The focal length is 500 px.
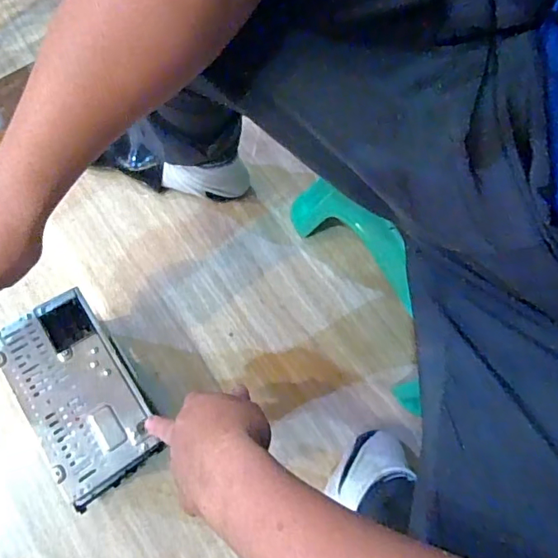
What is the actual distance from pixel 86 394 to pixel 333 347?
1.183 ft

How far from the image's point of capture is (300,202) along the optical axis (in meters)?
0.762

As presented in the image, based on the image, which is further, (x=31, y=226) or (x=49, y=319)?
(x=49, y=319)

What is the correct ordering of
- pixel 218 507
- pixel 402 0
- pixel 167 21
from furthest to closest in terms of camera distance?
1. pixel 402 0
2. pixel 218 507
3. pixel 167 21

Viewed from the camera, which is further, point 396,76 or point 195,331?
point 195,331

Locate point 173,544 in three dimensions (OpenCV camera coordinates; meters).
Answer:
(-0.135, 0.324, 0.644)

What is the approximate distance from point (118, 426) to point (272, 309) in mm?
305

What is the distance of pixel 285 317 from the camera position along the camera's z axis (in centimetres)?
73.1

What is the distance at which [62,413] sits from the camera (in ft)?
1.545

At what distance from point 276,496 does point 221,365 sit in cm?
40.3

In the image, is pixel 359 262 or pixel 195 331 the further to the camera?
pixel 359 262

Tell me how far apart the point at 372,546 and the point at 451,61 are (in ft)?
1.057

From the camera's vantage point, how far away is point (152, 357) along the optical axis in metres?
0.678

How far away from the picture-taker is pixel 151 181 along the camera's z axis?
0.719 m

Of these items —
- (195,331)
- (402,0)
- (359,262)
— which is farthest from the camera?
(359,262)

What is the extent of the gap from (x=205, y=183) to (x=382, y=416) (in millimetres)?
397

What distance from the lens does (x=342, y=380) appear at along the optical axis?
2.366 feet

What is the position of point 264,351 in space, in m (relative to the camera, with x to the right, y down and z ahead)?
(-0.025, 0.097, 0.711)

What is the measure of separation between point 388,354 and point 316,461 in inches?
6.88

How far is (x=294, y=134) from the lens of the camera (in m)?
0.393

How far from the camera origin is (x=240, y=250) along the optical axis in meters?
0.745

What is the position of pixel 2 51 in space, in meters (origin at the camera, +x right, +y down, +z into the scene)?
(-0.465, -0.382, 0.744)

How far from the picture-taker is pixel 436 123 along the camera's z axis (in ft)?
1.258
